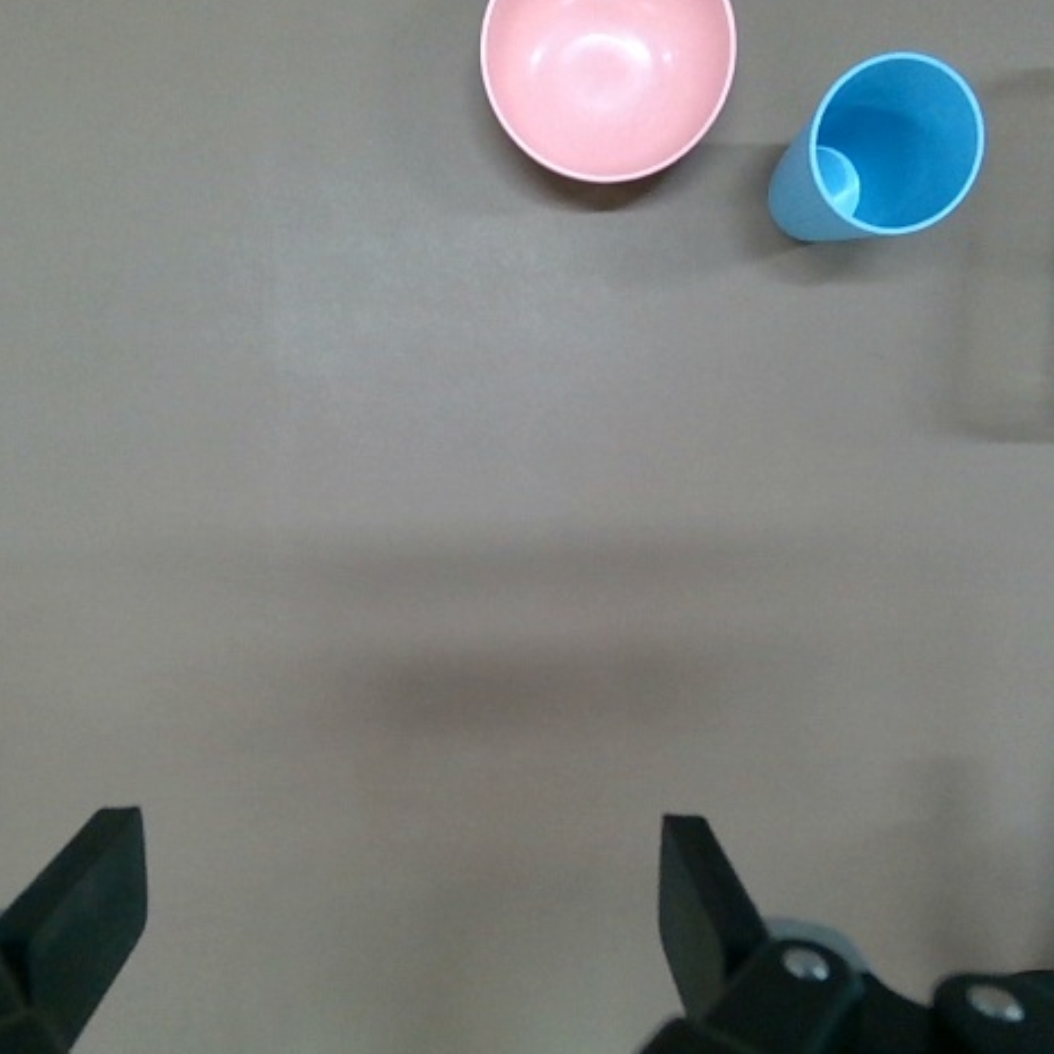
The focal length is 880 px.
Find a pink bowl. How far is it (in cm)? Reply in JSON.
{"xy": [606, 57], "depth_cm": 50.0}
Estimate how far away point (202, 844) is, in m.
0.580
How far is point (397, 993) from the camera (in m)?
0.592
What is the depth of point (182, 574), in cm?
55.6
